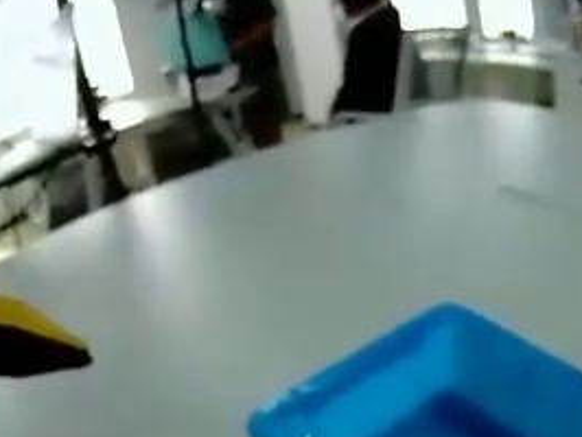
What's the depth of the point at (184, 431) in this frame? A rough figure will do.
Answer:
About 24 centimetres.
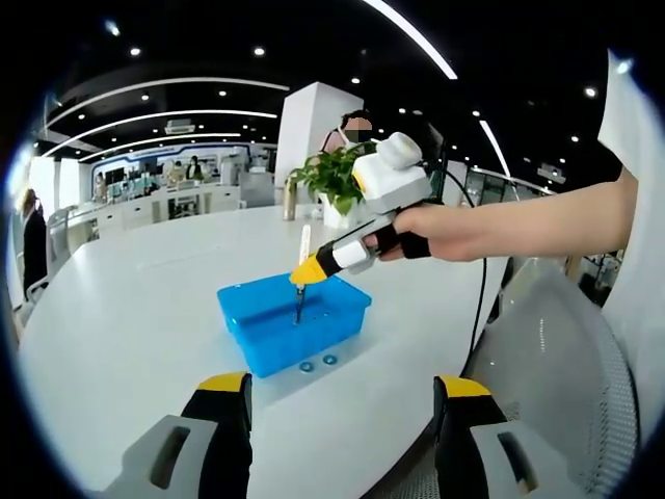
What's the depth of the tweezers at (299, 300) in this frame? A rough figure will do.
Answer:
About 27 centimetres.
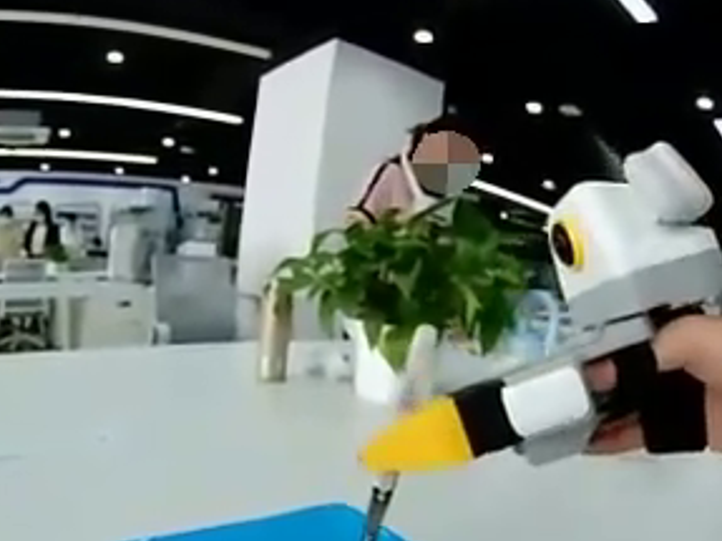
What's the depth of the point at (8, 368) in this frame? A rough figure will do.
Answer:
About 80 centimetres.
